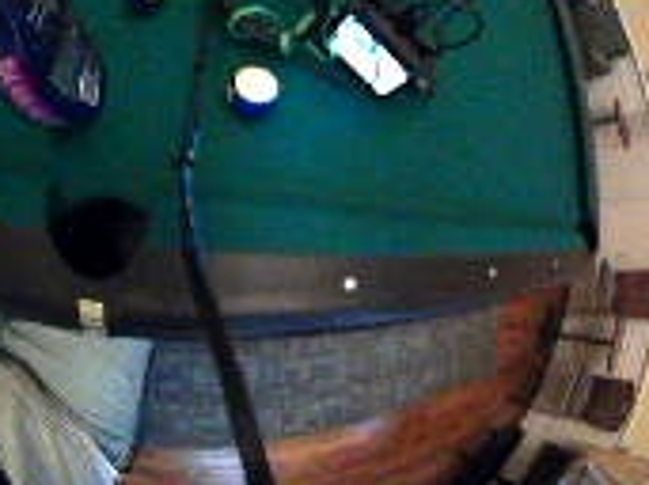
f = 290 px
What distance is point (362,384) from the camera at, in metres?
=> Somewhere near 1.578 metres.
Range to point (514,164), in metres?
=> Depth: 0.514 metres.
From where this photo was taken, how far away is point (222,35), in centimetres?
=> I'd estimate 29.5 centimetres.
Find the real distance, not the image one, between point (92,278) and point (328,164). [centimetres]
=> Around 30.8 centimetres.
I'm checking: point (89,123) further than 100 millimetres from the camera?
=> Yep
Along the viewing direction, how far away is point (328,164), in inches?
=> I'd say 14.6 inches.
